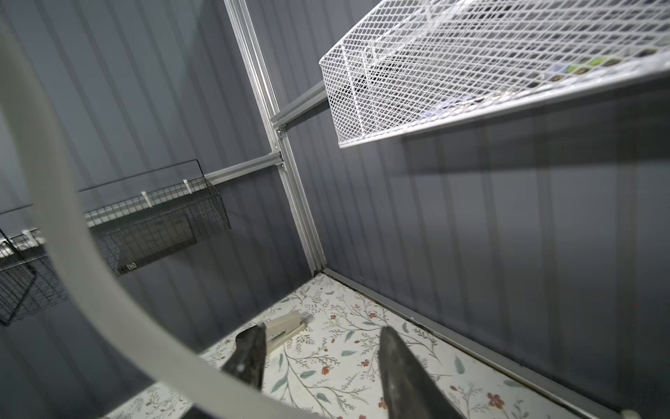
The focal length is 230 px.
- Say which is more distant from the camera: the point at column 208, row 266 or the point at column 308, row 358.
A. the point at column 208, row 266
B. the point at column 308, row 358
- A.
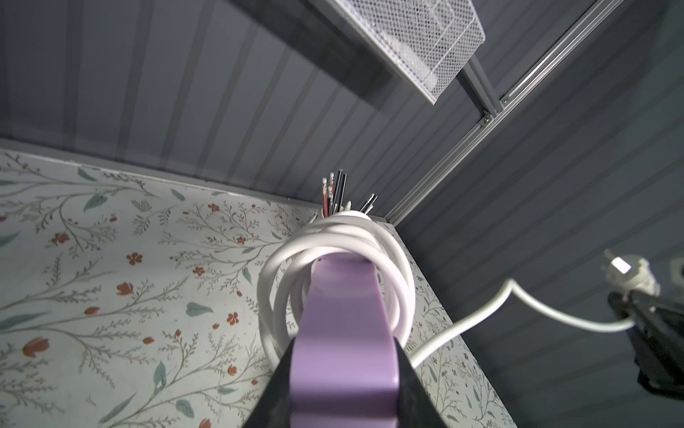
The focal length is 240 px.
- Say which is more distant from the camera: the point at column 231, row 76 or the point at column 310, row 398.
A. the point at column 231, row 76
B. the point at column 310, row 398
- A.
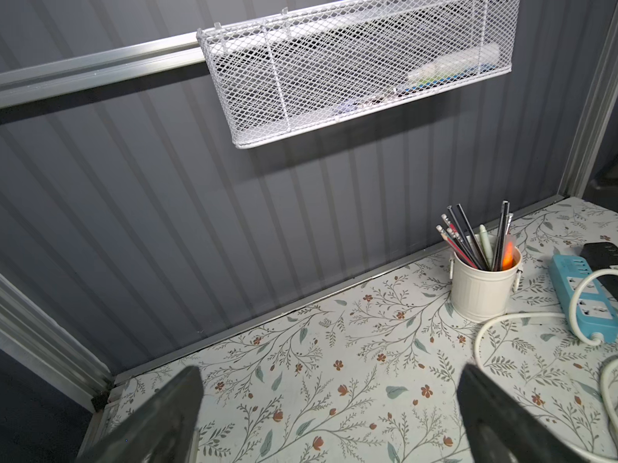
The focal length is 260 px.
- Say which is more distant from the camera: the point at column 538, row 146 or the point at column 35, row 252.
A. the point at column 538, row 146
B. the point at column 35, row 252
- A.
